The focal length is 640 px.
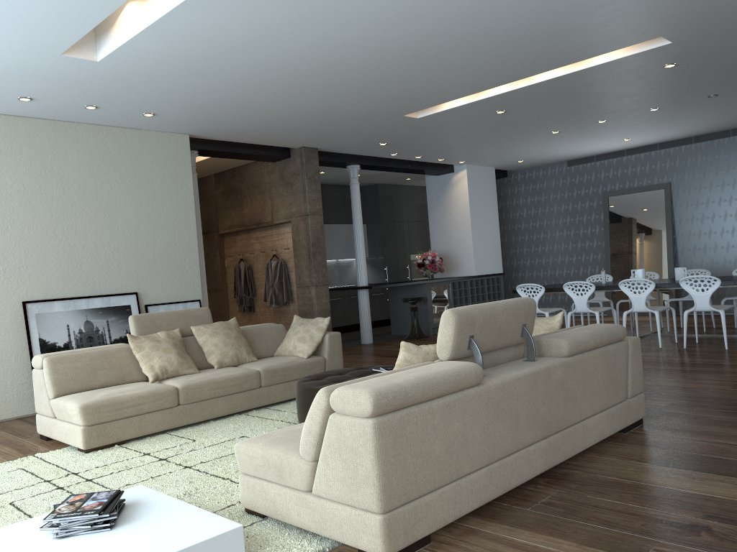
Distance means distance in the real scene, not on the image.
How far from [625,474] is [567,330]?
93cm

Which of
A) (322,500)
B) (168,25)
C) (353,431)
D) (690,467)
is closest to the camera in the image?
(353,431)

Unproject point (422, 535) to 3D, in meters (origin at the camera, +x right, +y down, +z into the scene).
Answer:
(0.22, 1.06, 2.61)

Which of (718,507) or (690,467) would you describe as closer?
(718,507)

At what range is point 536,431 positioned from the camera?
3272 millimetres

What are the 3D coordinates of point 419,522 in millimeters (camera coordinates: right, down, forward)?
(210, 1008, 2603)

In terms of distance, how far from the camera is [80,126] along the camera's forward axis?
6819 millimetres

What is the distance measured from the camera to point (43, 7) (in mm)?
4051

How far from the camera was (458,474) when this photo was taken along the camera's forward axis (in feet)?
9.19

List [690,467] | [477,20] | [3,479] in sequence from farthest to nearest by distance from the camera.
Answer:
[477,20] → [3,479] → [690,467]

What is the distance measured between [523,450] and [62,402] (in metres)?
3.46

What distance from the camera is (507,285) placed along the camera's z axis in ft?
43.9

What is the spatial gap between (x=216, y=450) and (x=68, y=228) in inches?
139

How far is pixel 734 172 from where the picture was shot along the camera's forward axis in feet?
33.7

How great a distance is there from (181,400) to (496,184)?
978 cm

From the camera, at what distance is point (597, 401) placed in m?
3.77

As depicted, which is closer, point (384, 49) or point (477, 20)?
point (477, 20)

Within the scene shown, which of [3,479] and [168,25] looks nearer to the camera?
[3,479]

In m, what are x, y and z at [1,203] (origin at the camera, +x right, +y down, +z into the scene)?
(-3.59, -0.71, 6.25)

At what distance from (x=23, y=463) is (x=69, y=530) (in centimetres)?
222

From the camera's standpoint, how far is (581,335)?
3.74m

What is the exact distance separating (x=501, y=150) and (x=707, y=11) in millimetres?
5575

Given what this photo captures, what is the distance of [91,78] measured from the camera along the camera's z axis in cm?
546
